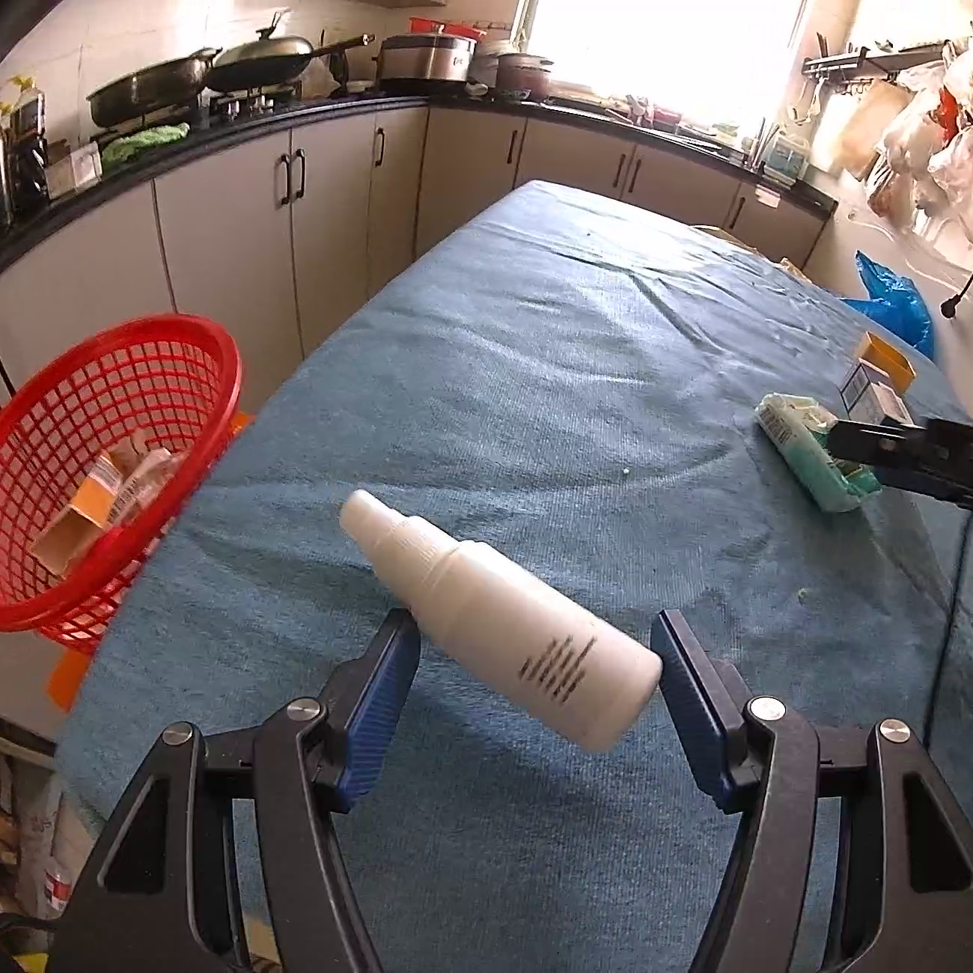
To pass between the pack at (809, 450) and the white spray bottle at (510, 614) without going around either, which side of the white spray bottle at (510, 614) should the fingers skim past, right or left?
Answer:
Right
Supposing the image were spun a quarter turn four times, would the pack at (809, 450) lie to the right or left of the white spray bottle at (510, 614)?
Answer:
Right
If both were identical tools, which would look larger to this wrist camera, the pack at (809, 450) or the white spray bottle at (510, 614)?
Answer:
The white spray bottle
In a y-up frame laid over the photo, is the y component of the offset vector from the white spray bottle at (510, 614) toward the pack at (809, 450) positive or negative?
Answer:
Positive
